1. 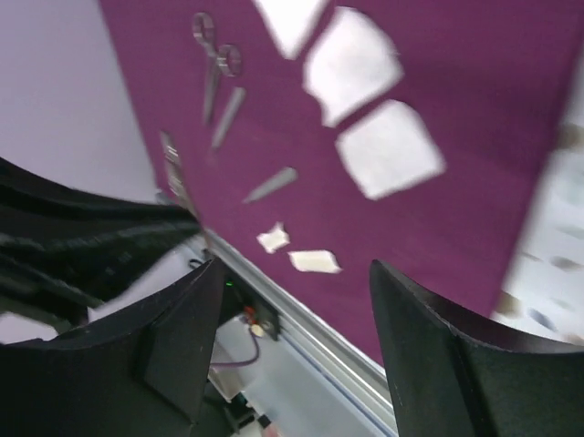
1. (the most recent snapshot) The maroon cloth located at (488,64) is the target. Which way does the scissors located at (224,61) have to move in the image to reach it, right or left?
right
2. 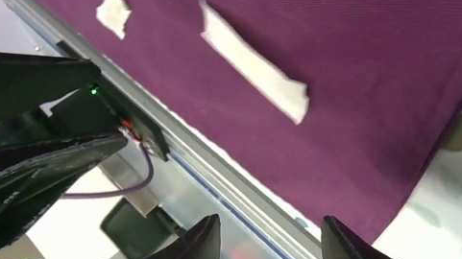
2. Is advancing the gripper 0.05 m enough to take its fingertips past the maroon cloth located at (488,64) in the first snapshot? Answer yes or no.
no
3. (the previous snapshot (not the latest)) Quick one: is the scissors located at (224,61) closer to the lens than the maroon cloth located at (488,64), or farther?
farther
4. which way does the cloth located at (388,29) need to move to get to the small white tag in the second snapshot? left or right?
left
